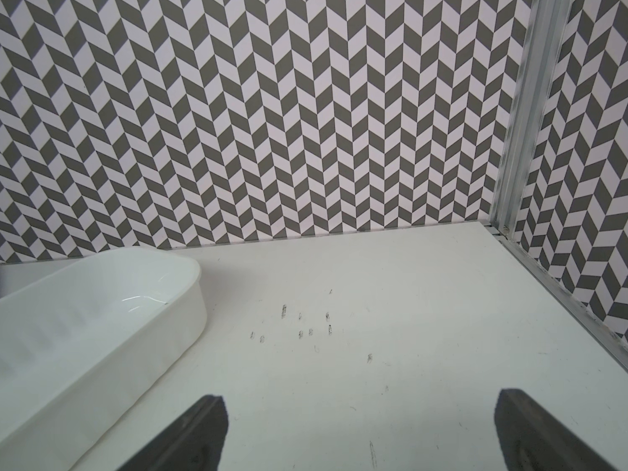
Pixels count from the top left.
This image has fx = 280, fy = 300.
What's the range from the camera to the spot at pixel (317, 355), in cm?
26.5 cm
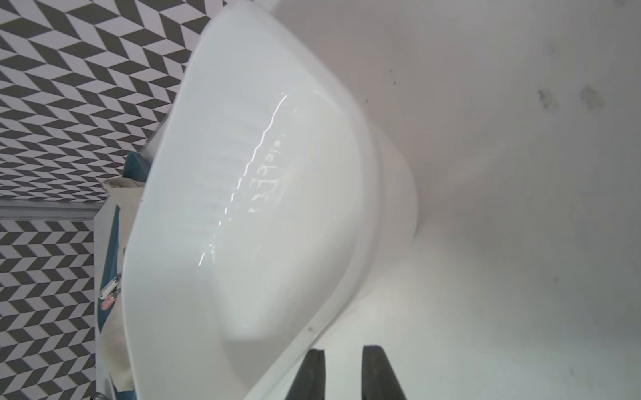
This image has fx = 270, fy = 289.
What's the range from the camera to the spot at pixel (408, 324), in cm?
13.1 cm
